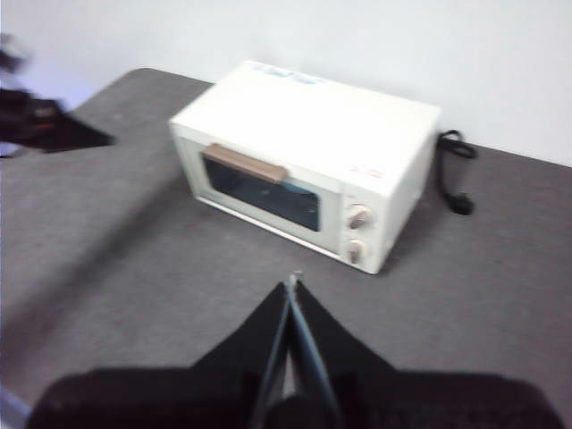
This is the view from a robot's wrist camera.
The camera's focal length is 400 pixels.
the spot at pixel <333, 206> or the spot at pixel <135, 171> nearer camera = the spot at pixel <333, 206>
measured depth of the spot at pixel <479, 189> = 30.2 inches
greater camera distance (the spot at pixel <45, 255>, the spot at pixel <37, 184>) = the spot at pixel <37, 184>
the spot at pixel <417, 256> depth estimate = 26.5 inches
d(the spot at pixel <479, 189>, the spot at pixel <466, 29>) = 11.3 inches
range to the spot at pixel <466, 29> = 27.5 inches
